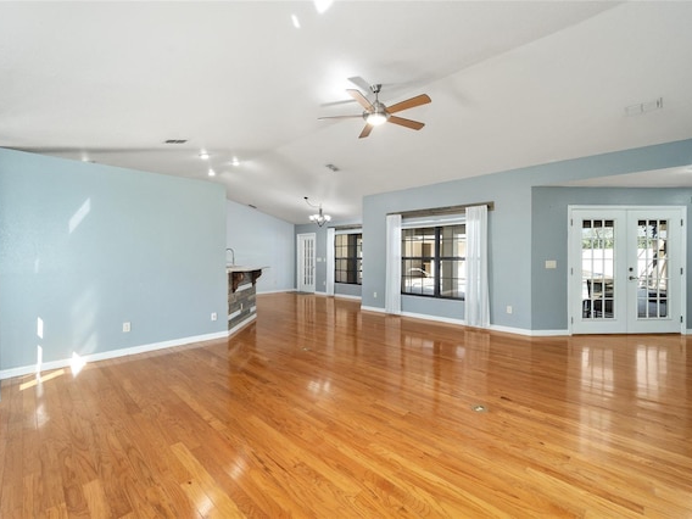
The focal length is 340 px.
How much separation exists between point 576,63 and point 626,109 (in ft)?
3.53

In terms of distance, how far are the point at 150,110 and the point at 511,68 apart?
3.31 meters

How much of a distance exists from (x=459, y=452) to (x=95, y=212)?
4690 mm

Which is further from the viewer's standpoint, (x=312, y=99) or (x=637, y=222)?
(x=637, y=222)

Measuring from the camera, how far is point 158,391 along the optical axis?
3.29 metres

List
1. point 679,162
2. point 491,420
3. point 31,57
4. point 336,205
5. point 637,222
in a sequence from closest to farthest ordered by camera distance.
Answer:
point 31,57 → point 491,420 → point 679,162 → point 637,222 → point 336,205

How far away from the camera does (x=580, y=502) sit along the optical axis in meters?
1.75

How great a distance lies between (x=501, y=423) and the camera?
261cm

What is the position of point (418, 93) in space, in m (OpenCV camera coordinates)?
(0.77, -1.76, 3.57)

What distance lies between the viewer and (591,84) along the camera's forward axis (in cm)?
332

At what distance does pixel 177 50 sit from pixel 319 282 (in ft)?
29.4

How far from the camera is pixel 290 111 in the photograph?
350cm

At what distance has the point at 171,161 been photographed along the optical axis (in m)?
4.43

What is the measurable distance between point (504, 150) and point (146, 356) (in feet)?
18.5

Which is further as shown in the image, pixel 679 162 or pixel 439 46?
pixel 679 162

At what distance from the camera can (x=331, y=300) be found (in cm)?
962

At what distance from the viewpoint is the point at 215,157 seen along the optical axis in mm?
4633

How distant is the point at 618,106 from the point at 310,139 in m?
3.76

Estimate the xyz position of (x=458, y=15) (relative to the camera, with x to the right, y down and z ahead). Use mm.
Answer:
(764, -1655, 2286)

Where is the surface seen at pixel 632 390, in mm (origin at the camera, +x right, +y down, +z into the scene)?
(2742, 1251, 3181)

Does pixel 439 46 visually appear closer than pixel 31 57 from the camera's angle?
No

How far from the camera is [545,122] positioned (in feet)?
13.3

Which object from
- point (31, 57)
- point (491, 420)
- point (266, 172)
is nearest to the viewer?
point (31, 57)
